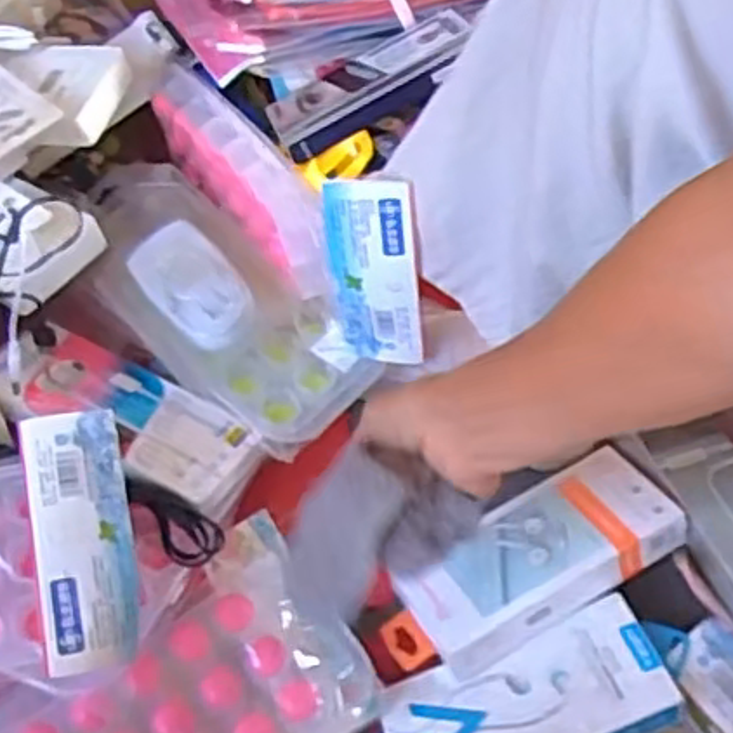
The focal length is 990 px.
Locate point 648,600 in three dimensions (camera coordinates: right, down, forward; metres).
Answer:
(0.184, 0.150, 0.646)

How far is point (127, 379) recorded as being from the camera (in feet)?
2.270

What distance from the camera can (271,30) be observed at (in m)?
0.708

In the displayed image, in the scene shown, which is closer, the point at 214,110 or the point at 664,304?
the point at 664,304

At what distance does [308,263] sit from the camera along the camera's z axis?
0.683m

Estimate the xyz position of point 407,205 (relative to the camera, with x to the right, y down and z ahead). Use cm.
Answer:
(2.5, -9.7, 58.5)

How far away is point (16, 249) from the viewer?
2.100 ft

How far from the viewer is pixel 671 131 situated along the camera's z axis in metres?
0.384

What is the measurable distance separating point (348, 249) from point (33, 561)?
25.7 centimetres

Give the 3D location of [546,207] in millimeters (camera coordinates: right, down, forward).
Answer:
(89, -79, 480)

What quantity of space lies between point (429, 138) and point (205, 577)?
315mm

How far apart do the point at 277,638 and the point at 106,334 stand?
252mm

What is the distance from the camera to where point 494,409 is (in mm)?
468

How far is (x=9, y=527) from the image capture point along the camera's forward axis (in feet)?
1.895

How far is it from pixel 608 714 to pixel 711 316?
336mm

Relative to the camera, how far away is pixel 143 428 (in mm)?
656

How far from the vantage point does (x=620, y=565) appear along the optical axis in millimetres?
642

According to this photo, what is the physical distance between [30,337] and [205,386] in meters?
0.129

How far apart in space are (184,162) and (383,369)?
0.238 m
